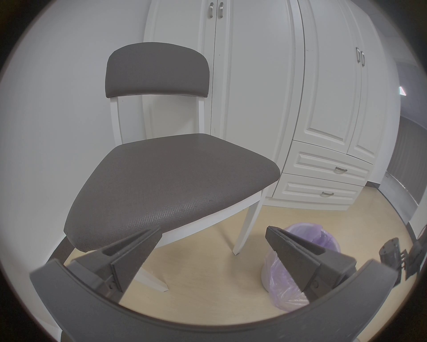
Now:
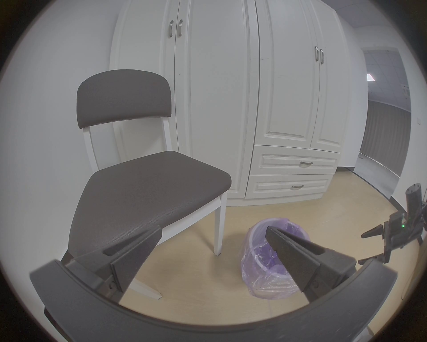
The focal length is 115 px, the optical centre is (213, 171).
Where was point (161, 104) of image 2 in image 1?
[198, 81]
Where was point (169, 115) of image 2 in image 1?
[206, 95]
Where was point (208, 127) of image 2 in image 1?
[246, 113]
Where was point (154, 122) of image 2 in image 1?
[188, 102]
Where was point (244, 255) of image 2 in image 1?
[275, 261]
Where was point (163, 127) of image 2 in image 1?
[198, 107]
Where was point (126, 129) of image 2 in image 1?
[156, 108]
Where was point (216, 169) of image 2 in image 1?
[261, 157]
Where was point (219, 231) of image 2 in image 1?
[248, 229]
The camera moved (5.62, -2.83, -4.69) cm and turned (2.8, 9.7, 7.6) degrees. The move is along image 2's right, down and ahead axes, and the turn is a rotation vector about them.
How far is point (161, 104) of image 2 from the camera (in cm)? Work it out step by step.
Same point in image 1: (198, 81)
Lens distortion: too large to triangulate
Depth by eye ~ 42.4 cm
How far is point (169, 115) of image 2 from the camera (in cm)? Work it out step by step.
Same point in image 1: (206, 95)
Lens distortion: too large to triangulate
Depth by eye ~ 47.4 cm
